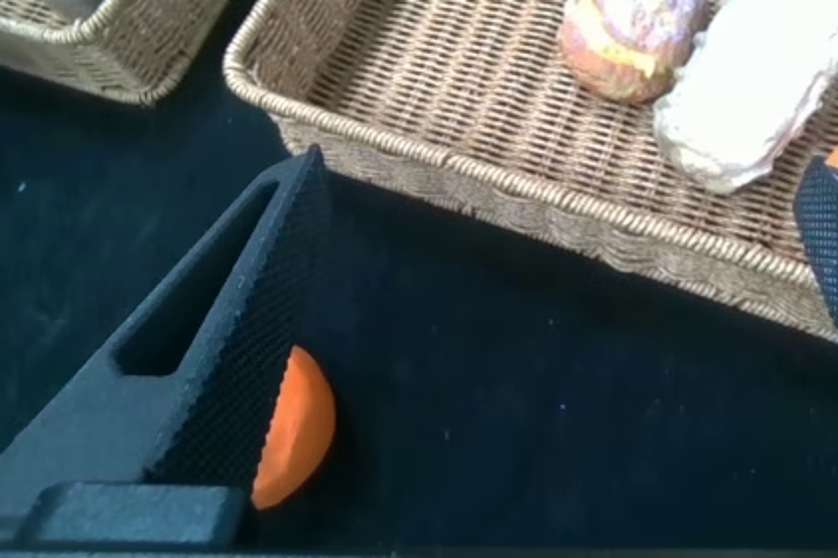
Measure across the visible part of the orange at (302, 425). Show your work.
Real size ~ 5.9 cm
Opposite edges: (280, 503), (319, 368)
Apparent size = sqrt((319 - 280)**2 + (503 - 368)**2) = 141 px
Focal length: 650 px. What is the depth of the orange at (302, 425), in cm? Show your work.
Distance from the camera = focal length * real size / apparent size = 650 * 5.9 / 141 = 27.2 cm
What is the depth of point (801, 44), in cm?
28.9
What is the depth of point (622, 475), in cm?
28.4
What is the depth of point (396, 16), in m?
0.400
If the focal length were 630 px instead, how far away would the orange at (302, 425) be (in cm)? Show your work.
Distance from the camera = focal length * real size / apparent size = 630 * 5.9 / 141 = 26.4 cm
